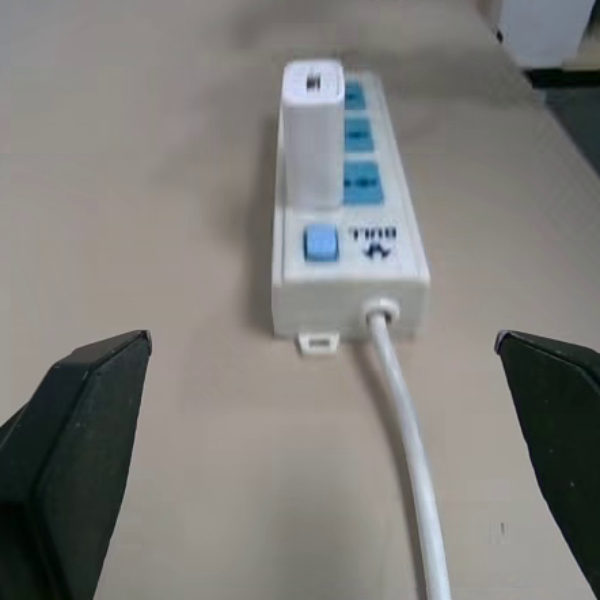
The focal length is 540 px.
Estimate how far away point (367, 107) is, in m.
0.24
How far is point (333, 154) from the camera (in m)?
0.18
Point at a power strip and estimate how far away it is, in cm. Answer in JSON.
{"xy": [348, 261], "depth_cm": 17.4}
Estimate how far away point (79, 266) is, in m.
0.23
